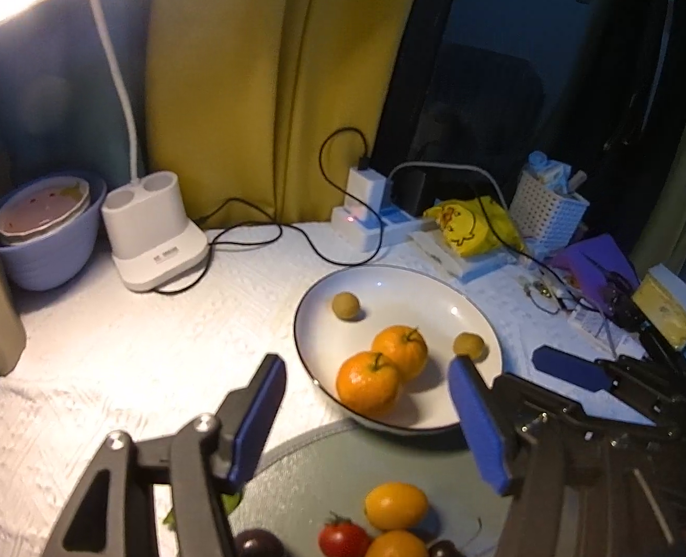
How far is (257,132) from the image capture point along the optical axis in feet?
0.989

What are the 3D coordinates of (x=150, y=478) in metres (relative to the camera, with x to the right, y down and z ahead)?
(-0.054, 0.055, 0.064)

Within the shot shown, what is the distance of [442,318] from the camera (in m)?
0.296

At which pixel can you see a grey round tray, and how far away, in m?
(315, 466), 0.181 m

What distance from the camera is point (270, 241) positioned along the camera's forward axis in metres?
0.365

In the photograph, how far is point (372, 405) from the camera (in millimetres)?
185

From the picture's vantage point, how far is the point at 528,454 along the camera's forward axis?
0.062 metres

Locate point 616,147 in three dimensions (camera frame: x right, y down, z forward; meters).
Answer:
(0.813, -0.404, 0.635)

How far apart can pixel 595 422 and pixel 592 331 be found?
29.8 centimetres

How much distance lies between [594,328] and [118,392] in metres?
0.503

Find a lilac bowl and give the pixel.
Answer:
(43, 236)

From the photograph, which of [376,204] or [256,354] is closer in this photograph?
[256,354]

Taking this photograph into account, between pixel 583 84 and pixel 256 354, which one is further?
pixel 583 84

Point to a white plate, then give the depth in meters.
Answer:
(420, 294), 0.312 meters

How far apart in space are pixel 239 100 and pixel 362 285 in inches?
8.70

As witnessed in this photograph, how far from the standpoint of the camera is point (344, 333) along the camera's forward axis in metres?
0.272

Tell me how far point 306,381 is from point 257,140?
0.802 ft

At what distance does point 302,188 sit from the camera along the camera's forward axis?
0.384m

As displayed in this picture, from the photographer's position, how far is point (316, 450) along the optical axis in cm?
19.0

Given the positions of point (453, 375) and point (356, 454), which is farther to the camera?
point (356, 454)
